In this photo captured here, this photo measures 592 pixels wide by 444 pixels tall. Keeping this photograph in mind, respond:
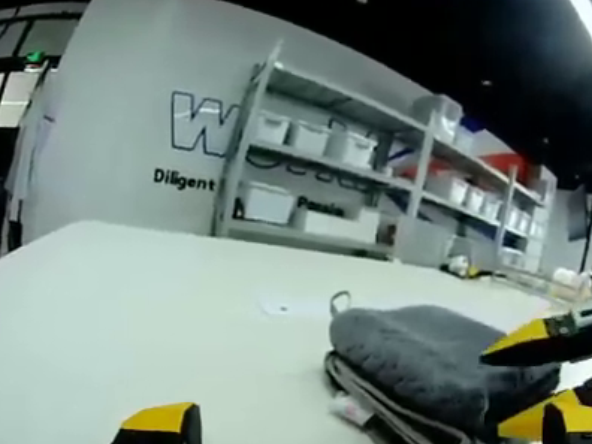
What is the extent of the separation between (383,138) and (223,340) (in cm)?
314.5

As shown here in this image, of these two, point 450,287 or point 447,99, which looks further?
point 447,99

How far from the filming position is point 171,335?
293mm

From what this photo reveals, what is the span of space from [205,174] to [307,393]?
247.9cm

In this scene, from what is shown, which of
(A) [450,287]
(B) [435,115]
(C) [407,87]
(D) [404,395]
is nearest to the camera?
(D) [404,395]

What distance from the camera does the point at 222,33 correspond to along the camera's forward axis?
7.792 ft

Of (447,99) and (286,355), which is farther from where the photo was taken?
(447,99)

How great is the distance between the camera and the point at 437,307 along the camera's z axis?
1.015 feet

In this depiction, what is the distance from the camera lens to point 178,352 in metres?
0.265

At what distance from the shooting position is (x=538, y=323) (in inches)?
6.23

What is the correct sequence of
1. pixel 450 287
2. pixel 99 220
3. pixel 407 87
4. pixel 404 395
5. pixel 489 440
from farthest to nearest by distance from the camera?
1. pixel 407 87
2. pixel 99 220
3. pixel 450 287
4. pixel 404 395
5. pixel 489 440

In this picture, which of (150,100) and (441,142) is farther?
(441,142)

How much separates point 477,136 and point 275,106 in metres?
2.869

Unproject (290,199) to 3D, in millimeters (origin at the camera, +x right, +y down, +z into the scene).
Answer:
(-43, -173, 2459)

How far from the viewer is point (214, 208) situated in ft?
8.510

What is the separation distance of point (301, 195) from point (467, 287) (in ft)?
6.724

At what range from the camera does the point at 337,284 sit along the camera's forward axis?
25.67 inches

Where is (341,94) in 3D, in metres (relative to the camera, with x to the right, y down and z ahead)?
(0.308, -0.998, 2.330)

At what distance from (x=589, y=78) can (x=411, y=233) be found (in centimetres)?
251.3

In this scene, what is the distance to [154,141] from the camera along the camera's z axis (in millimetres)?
2316

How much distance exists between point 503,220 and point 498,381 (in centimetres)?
371.7

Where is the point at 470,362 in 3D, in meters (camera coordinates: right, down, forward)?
(0.121, 0.098, 0.183)

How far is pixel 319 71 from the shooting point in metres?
2.790
